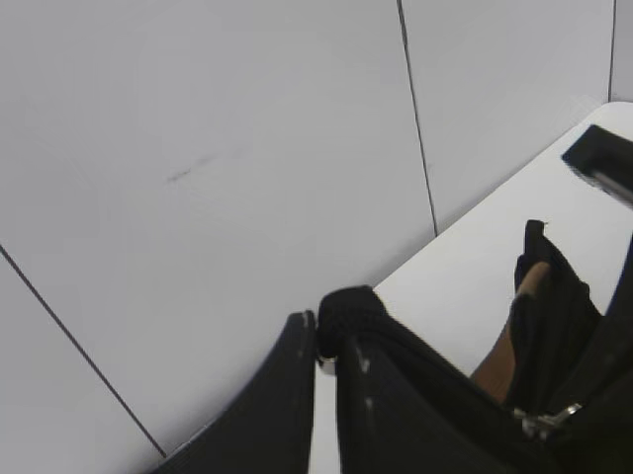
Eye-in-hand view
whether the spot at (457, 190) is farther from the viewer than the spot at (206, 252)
Yes
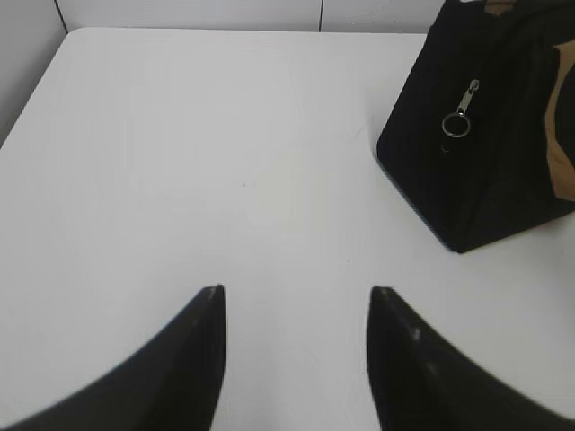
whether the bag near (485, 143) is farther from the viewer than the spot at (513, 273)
No
